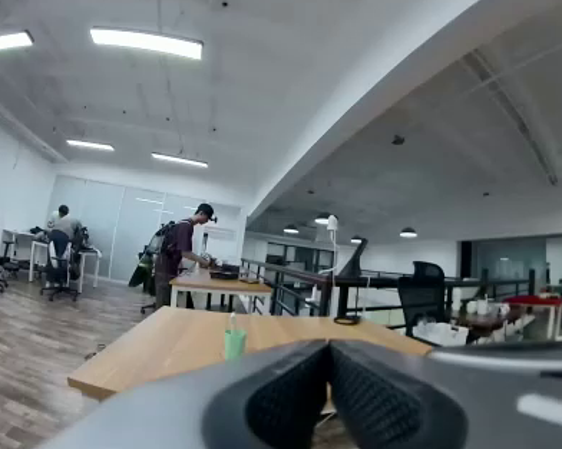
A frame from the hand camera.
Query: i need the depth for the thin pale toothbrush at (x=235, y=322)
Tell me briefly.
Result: Depth: 100 centimetres.
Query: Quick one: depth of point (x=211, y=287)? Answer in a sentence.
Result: I'd estimate 195 centimetres.
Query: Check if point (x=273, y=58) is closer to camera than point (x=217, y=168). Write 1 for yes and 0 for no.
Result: 1
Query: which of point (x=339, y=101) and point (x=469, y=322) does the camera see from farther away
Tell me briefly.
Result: Point (x=339, y=101), by depth.
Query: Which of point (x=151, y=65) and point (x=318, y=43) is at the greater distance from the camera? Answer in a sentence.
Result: I'd go with point (x=151, y=65).
